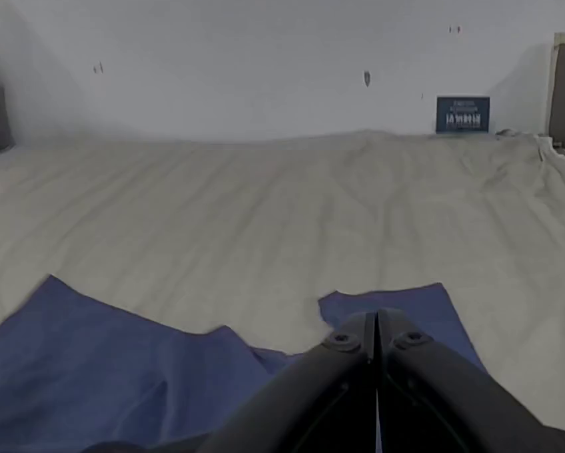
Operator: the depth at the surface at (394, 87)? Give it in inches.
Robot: 41.6 in.
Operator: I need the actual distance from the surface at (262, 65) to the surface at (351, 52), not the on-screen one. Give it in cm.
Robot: 28.1 cm.
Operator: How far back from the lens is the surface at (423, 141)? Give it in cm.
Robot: 98.7 cm.
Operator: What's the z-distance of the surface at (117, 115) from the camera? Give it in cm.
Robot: 131.0 cm.
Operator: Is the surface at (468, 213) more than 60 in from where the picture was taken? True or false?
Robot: False.
